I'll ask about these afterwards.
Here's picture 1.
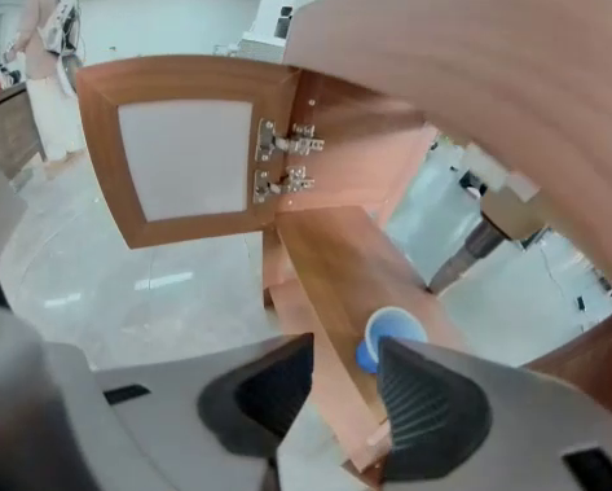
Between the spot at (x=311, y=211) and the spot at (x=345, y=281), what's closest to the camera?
the spot at (x=345, y=281)
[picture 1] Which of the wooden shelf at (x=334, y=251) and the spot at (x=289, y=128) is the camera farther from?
the wooden shelf at (x=334, y=251)
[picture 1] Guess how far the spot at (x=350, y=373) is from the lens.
21.5 centimeters
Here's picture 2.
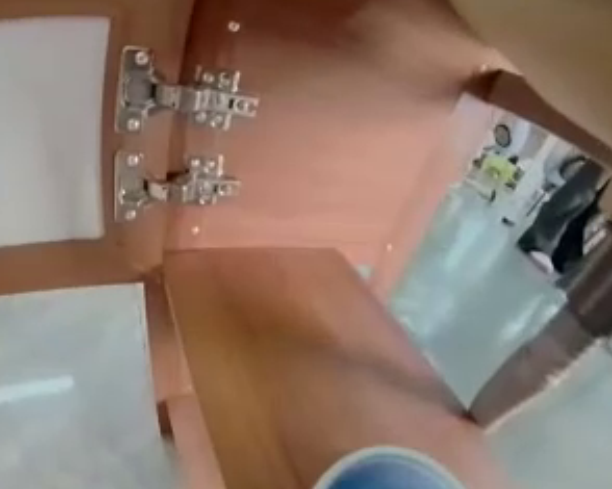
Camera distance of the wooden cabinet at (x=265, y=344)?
25.3 centimeters
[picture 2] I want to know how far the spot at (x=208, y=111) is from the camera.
25.6 centimeters
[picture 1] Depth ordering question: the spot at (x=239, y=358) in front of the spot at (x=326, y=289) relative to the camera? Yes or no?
yes
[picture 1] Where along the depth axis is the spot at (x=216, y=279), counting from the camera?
70.3 centimeters
